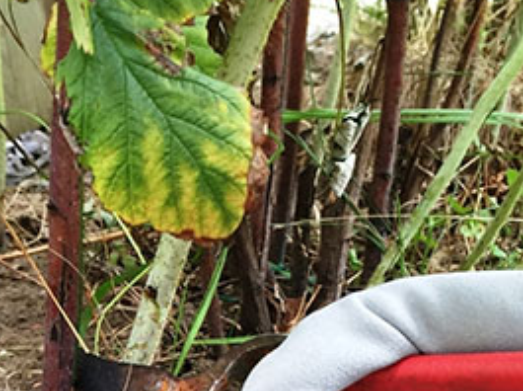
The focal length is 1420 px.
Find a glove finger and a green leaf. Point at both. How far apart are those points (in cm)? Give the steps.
Glove finger: pixel (433, 330), depth ≈ 45.3 cm
Green leaf: pixel (156, 131), depth ≈ 43.3 cm
Difference in the image plane ≈ 10.7 cm
Depth difference = 45.3 - 43.3 = 2.0 cm
Distance = √(difference in the image plane² + depth difference²) = √(10.7² + 2.0²) = 10.9 cm
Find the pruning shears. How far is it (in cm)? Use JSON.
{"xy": [397, 384], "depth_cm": 46.0}
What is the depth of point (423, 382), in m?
0.457
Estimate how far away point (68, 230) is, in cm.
50.5
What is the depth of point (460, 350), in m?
0.453
